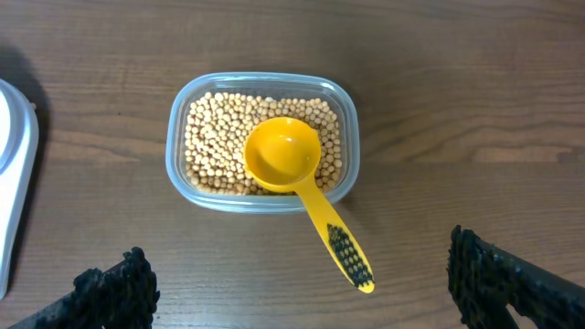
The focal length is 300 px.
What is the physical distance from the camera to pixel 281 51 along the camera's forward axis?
0.355 m

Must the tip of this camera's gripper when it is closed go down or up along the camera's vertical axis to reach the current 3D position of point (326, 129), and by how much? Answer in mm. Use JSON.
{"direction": "up", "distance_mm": 66}

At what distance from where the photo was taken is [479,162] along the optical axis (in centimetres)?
33.5

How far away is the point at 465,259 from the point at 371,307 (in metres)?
0.235

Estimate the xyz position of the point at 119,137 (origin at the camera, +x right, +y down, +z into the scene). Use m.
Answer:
(-0.180, -0.027, 0.312)

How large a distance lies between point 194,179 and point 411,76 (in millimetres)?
280

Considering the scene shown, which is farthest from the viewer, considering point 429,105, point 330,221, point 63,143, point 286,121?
point 429,105

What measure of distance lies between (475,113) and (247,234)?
0.300 meters

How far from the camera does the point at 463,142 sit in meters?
0.340

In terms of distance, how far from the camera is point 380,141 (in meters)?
0.333

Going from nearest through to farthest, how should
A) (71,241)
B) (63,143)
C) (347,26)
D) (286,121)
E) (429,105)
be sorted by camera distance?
(286,121) → (71,241) → (63,143) → (429,105) → (347,26)

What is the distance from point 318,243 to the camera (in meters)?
0.299

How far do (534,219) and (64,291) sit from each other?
48.2cm

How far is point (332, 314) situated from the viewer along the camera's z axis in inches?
11.10

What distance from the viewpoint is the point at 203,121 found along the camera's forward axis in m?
0.263

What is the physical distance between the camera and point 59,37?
339mm

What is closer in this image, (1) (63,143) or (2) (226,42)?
(1) (63,143)

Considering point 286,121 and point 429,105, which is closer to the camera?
point 286,121

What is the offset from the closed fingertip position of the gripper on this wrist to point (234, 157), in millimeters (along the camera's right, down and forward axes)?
(-49, -39, 168)

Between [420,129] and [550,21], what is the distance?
26.5 cm

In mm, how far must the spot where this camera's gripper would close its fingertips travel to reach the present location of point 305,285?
211

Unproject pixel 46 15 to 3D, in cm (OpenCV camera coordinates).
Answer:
(-28.5, -17.2, 34.5)

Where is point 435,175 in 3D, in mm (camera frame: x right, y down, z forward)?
(161, 15, 326)

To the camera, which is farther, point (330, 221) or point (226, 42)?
point (226, 42)

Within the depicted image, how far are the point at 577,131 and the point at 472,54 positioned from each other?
154 millimetres

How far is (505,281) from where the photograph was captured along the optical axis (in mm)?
70

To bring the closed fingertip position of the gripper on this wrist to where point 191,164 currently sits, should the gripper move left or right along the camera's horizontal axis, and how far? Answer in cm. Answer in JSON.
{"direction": "left", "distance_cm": 8.4}
